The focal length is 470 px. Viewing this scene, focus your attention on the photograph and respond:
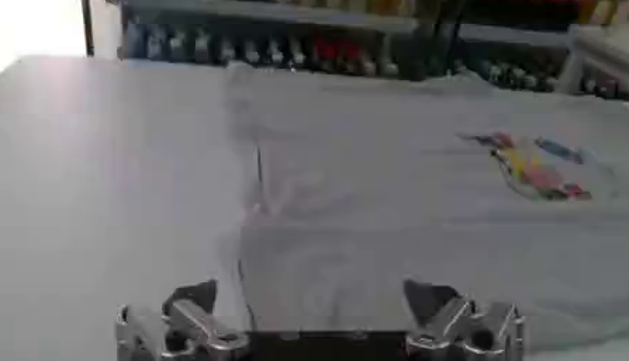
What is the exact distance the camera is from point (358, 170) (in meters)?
0.448

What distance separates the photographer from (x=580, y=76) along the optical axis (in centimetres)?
135.1

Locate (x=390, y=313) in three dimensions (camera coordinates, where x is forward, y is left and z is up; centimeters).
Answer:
(29.8, -4.8, -8.5)

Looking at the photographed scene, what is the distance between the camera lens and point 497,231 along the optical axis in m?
0.395

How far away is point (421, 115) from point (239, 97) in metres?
0.225

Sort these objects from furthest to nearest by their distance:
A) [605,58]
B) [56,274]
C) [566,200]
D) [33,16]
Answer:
[33,16] → [605,58] → [566,200] → [56,274]

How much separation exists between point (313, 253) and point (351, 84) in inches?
14.02

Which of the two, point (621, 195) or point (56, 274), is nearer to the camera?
point (56, 274)

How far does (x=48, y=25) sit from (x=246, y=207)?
1.871 metres

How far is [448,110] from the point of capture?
0.612 metres

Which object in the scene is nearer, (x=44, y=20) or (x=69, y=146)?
(x=69, y=146)

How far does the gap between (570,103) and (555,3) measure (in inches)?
35.89

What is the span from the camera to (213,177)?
1.312ft

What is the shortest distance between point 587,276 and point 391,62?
1.233 m

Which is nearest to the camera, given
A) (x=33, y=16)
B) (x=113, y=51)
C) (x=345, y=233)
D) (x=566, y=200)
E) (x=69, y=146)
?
(x=345, y=233)

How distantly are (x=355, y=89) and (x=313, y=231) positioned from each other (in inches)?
12.44

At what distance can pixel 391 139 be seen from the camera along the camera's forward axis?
515 mm

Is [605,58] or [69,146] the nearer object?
[69,146]

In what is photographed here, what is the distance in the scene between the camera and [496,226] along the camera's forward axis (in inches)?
15.79

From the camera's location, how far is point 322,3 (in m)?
1.327

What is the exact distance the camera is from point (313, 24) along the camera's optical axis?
1.515m

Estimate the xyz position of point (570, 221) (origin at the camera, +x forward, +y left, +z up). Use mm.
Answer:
(427, -228, -36)

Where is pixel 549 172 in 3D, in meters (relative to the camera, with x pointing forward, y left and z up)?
(0.506, -0.249, 0.009)
